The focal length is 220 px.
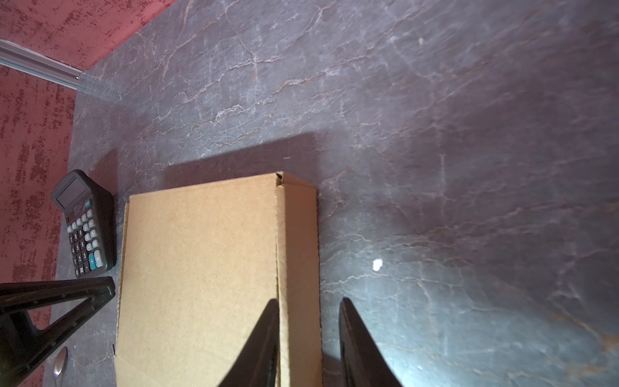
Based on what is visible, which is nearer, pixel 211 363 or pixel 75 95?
pixel 211 363

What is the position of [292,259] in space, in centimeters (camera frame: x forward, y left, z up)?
(12.7, 0.8, -3.9)

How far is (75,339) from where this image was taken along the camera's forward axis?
0.371m

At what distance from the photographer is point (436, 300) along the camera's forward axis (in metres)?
0.117

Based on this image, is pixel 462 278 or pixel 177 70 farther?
pixel 177 70

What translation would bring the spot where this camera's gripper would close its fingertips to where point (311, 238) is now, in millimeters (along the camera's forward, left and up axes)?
(53, -5, 18)

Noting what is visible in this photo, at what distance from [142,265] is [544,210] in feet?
0.927

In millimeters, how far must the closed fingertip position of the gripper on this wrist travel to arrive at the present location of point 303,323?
44

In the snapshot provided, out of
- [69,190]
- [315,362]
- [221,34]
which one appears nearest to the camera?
[315,362]

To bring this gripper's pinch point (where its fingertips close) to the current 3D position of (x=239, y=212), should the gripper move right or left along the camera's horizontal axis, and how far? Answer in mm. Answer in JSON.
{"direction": "left", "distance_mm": 42}

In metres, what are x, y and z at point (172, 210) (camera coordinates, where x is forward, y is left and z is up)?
(0.182, 0.111, -0.018)

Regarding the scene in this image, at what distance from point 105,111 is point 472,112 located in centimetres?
53.0

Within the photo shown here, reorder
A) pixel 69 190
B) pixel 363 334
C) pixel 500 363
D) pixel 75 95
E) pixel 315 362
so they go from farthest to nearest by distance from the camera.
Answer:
pixel 75 95 → pixel 69 190 → pixel 315 362 → pixel 500 363 → pixel 363 334

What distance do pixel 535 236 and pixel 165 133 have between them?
1.128 feet

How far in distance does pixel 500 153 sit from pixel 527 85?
0.032 metres

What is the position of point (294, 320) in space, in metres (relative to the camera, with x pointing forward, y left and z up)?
(0.123, 0.007, -0.070)

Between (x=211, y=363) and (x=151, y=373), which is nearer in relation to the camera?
(x=211, y=363)

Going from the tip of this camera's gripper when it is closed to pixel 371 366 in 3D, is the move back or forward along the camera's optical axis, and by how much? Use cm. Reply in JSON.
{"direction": "back", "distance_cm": 3.4}

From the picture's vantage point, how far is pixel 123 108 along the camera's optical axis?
0.348 metres

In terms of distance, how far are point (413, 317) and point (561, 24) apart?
6.00 inches

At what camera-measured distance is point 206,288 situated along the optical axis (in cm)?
15.1

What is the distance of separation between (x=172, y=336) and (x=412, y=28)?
26.2 cm

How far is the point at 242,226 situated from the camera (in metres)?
0.139

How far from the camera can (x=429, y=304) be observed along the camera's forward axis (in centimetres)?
11.9

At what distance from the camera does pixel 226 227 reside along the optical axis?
0.481 feet

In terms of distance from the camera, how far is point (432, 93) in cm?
12.6

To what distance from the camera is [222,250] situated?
146 mm
